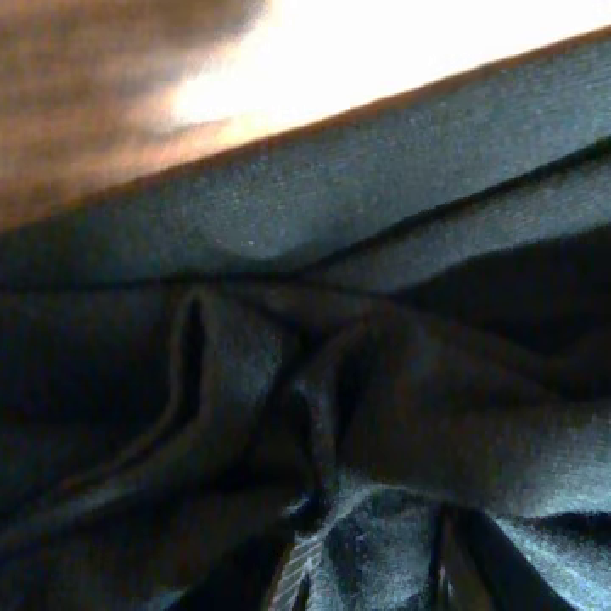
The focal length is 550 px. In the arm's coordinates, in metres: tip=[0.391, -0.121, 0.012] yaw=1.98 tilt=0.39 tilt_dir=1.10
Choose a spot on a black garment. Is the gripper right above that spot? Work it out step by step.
Black garment: at (506, 321)
Where the gripper would land: (373, 501)
Gap right in the picture ≈ 0.030 m
Gap up in the picture ≈ 0.019 m
Picture right, in the arm's axes = (cos(yaw), sin(yaw)) = (cos(1.98), sin(1.98)) = (-0.398, 0.917)
Picture up, in the arm's axes = (-sin(yaw), cos(yaw)) = (-0.917, -0.398)
Move = gap right × picture right + gap up × picture up = 0.030 × (-0.398, 0.917) + 0.019 × (-0.917, -0.398) = (-0.029, 0.020) m
New position = tip + move = (0.391, -0.121) + (-0.029, 0.020) = (0.362, -0.101) m
Distance to move = √((-0.029)² + 0.020²) = 0.035 m
Lined up (within 0.02 m)? 0.035 ≥ 0.02, so no
